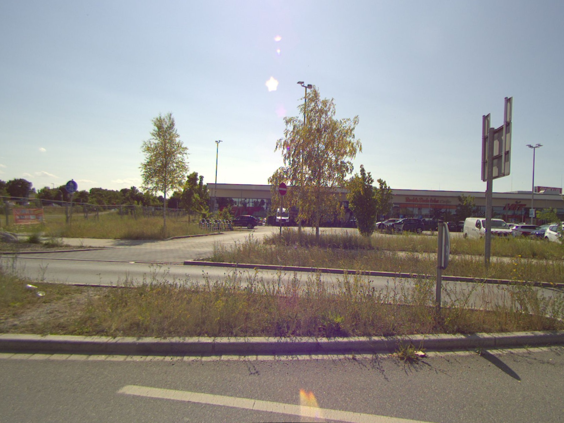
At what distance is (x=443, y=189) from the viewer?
57.5m

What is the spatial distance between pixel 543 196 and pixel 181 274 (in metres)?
67.2

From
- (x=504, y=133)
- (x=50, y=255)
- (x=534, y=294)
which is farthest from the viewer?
(x=50, y=255)

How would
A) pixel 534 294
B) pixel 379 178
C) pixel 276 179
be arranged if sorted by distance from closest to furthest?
pixel 534 294, pixel 276 179, pixel 379 178

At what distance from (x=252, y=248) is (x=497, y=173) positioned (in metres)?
7.74

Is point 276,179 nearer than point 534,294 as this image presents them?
No

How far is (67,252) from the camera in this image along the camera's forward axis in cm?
1142

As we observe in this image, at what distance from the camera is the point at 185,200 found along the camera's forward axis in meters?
33.9

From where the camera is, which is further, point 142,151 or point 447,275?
point 142,151

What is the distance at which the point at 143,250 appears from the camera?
1216 centimetres

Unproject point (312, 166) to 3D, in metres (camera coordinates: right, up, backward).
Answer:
(1.43, 2.02, -16.36)

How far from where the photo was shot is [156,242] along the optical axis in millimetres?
14743

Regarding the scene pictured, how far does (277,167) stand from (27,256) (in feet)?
36.1

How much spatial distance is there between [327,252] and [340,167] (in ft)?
23.8

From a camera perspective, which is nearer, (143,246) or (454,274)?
(454,274)

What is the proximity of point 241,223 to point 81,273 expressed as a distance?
34.5m

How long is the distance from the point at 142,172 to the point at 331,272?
1407 cm

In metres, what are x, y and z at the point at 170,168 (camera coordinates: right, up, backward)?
(-6.21, 2.31, -19.54)

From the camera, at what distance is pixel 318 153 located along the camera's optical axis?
16.9 meters

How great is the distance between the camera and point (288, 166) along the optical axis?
708 inches

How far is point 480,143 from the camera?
36.3ft

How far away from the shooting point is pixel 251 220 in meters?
42.2

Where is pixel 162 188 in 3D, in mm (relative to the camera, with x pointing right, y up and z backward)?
(-6776, 1275, -19951)
